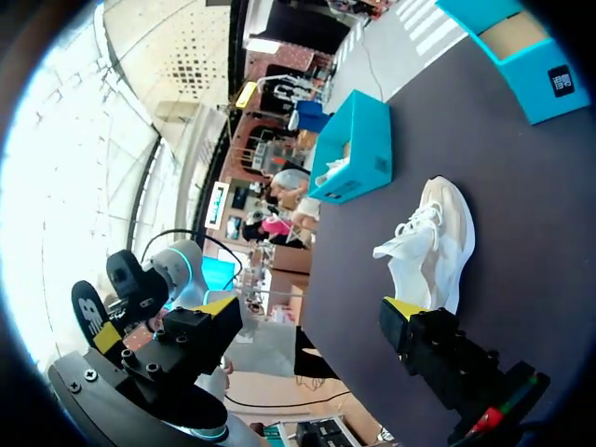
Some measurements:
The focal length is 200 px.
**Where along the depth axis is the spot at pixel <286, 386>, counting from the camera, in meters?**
Roughly 2.63 metres.

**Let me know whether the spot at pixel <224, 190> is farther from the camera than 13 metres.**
No.

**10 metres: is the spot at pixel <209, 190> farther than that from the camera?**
No.

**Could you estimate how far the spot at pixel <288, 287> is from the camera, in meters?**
Roughly 2.76 metres.

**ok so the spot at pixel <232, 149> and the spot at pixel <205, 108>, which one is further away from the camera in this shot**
The spot at pixel <232, 149>.

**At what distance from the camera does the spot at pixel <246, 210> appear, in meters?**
Roughly 6.72 metres.

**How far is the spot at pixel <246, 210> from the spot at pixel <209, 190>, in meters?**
Roughly 1.65 metres.

